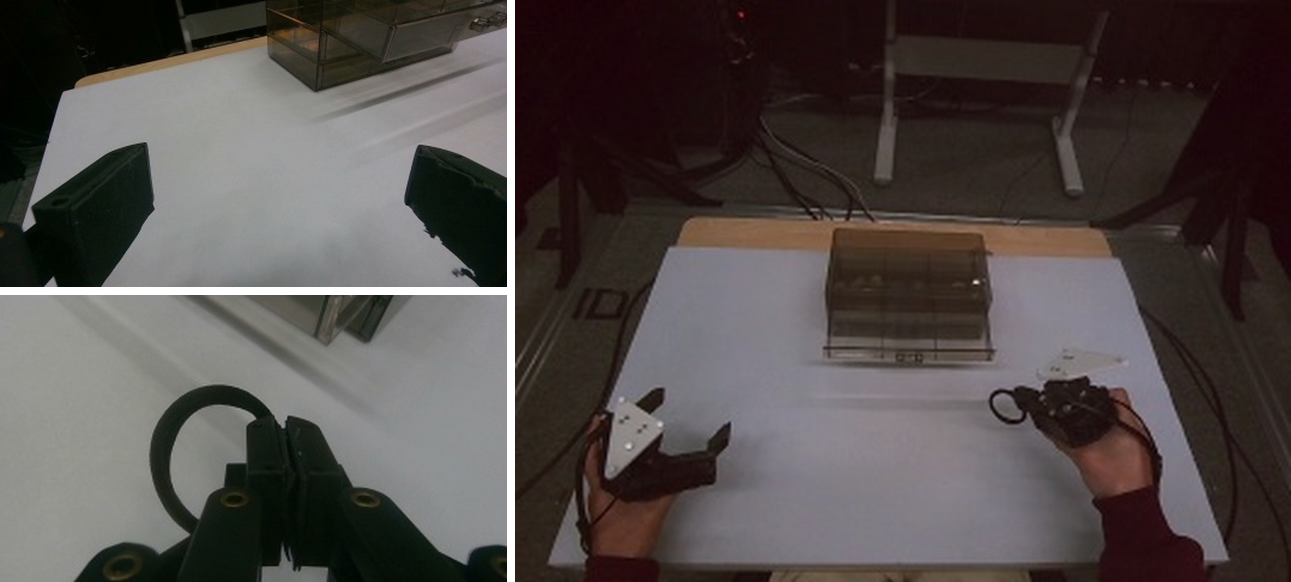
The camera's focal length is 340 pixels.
Out of point (93, 507) and point (82, 370), the one further from the camera is point (82, 370).
The distance of point (240, 383) from point (82, 370) is about 10 centimetres.
From the lens, point (481, 530) is about 19 centimetres away.
